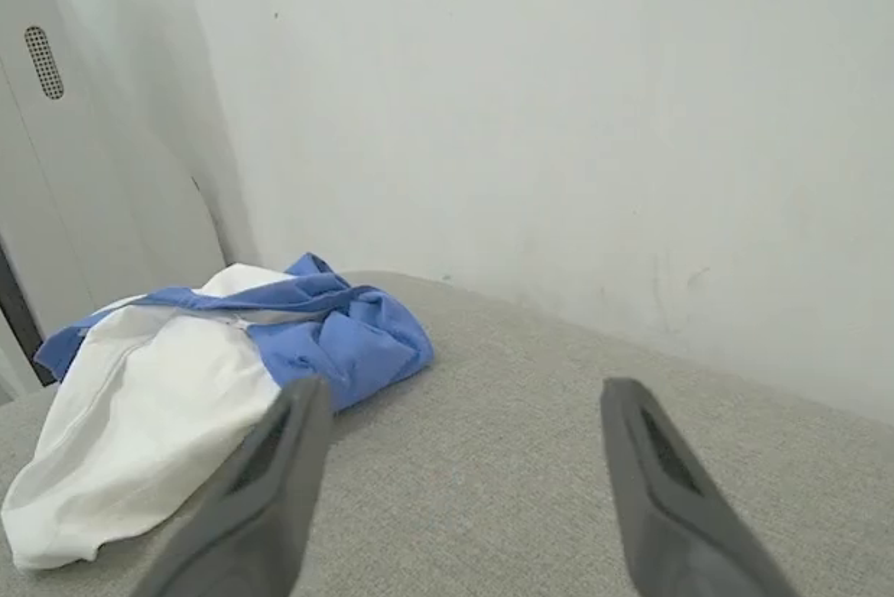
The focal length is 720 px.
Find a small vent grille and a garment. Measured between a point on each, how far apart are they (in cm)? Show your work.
Small vent grille: pixel (35, 32), depth ≈ 84.5 cm
Garment: pixel (176, 362), depth ≈ 39.5 cm
Gap across the image ≈ 51.1 cm
Depth gap = 84.5 − 39.5 = 45.0 cm
Straight-line distance = √(gap across the image² + depth gap²) = √(51.1² + 45.0²) = 68.1 cm
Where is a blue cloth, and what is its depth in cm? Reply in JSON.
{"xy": [356, 340], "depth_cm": 40.2}
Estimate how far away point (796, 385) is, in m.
0.553
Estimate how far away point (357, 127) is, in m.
0.826
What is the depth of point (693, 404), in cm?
40.2
